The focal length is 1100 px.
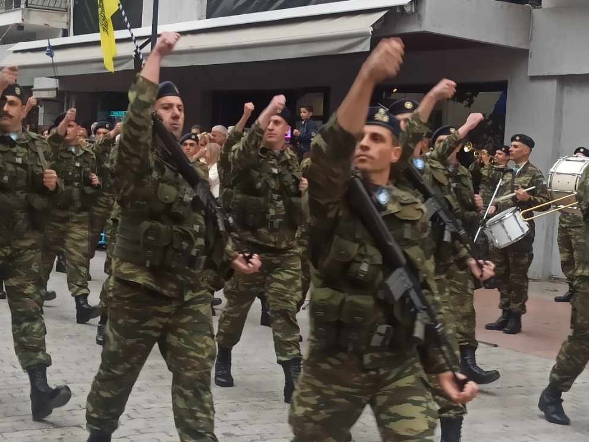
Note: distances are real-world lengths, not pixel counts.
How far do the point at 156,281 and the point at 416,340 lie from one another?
1.65m

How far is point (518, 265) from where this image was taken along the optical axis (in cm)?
1110

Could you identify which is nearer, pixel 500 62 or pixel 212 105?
pixel 500 62

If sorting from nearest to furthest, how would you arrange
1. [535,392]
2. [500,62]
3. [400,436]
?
[400,436], [535,392], [500,62]

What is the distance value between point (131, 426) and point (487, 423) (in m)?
2.30

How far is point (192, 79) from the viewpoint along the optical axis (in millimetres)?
22014

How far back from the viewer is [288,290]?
7.69 m

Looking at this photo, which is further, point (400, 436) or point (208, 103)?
point (208, 103)

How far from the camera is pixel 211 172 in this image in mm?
11594

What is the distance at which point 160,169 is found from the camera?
5.27 meters

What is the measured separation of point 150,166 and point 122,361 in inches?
37.1

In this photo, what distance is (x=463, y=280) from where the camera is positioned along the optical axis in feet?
25.2

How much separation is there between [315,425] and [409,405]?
369mm

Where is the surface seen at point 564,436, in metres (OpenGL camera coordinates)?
(1.69, -1.35, -6.87)

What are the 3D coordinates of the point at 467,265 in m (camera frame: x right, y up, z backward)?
(0.91, -0.24, -5.76)

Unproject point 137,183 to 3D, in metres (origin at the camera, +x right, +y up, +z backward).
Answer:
(-0.74, 0.18, -5.18)

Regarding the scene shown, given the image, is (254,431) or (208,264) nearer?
(208,264)

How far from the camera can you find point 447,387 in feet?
12.6

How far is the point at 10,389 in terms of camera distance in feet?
24.0

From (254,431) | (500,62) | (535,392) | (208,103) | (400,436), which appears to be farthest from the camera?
(208,103)

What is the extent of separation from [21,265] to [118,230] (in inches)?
60.7

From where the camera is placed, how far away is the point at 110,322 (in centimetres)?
530

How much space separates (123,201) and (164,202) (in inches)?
8.4
